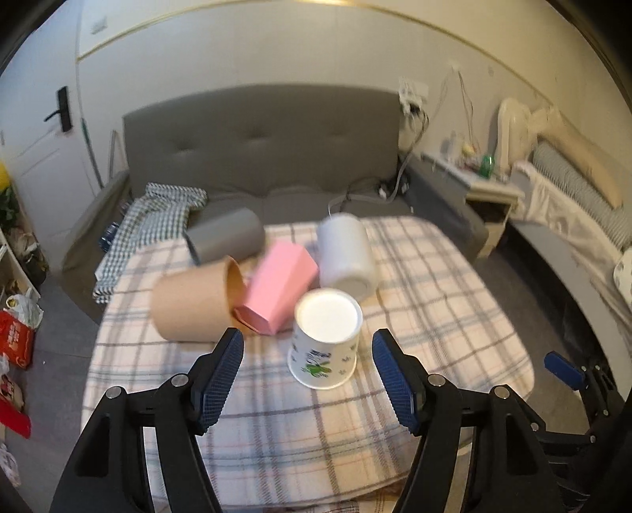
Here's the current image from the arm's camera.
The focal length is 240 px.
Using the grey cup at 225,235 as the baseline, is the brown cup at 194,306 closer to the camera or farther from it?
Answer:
closer
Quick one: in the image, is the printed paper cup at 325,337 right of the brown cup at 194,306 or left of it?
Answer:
right
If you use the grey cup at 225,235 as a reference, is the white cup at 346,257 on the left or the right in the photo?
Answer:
right
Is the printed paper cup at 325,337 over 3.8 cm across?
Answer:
yes
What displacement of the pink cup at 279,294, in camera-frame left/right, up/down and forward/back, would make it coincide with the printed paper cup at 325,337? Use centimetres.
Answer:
right: 4.2; down: 2.5; back: 7.1
